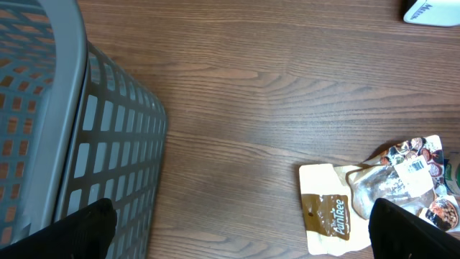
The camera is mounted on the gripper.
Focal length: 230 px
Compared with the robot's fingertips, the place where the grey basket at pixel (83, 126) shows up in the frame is higher.
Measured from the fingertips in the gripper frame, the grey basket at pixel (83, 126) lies 10 cm left, 0 cm up and 8 cm forward.
